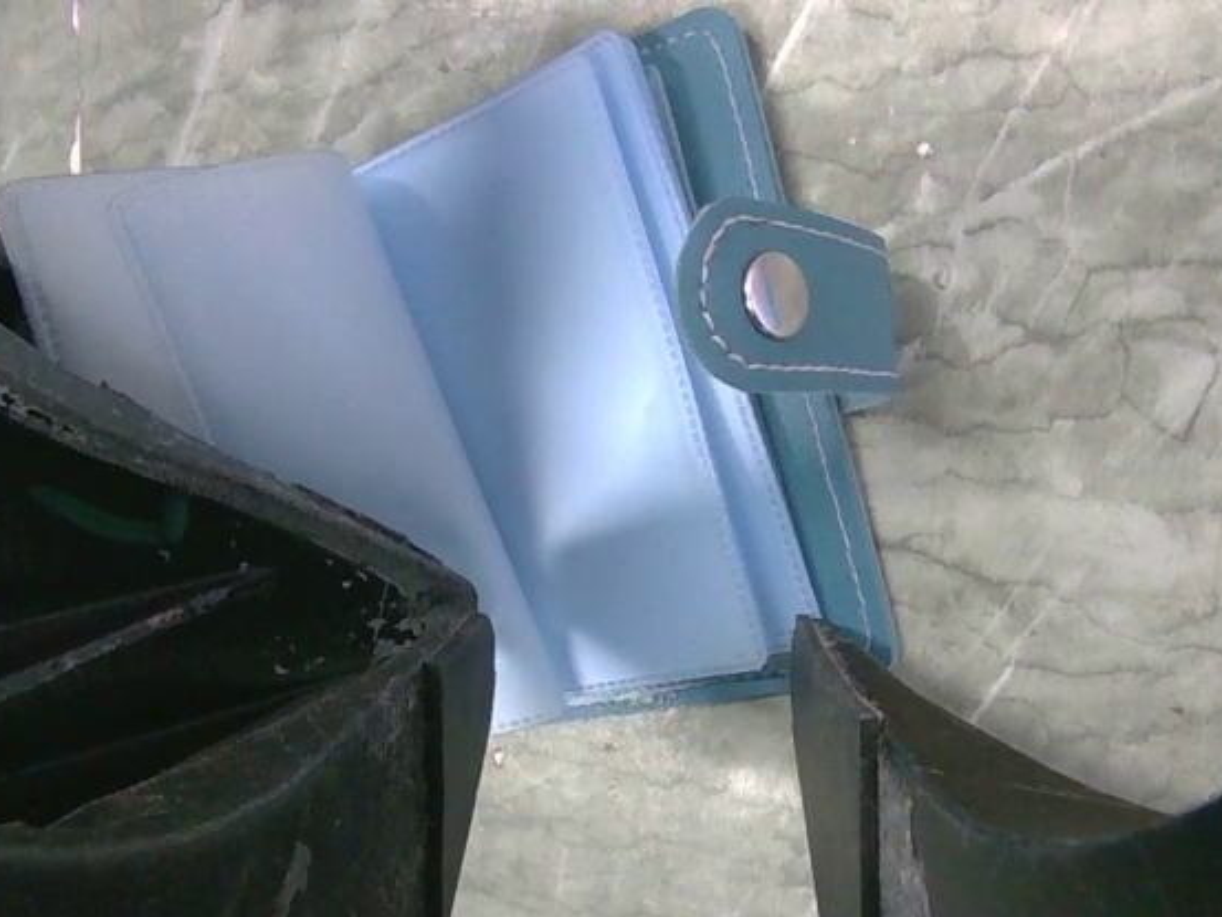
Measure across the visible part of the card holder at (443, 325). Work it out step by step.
True span ≈ 9.9 cm
Opposite edges: (417, 138), (563, 716)
Apparent span = √((563 − 417)² + (716 − 138)²) = 596 px
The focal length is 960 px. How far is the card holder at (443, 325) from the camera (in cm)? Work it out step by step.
Distance from the camera = focal length × true span / apparent span = 960 × 9.9 / 596 = 15.9 cm
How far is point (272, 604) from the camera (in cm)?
12.9
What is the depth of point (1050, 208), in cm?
13.2
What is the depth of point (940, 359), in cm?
14.1
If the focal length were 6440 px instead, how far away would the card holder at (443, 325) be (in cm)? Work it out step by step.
Distance from the camera = focal length × true span / apparent span = 6440 × 9.9 / 596 = 107.0 cm
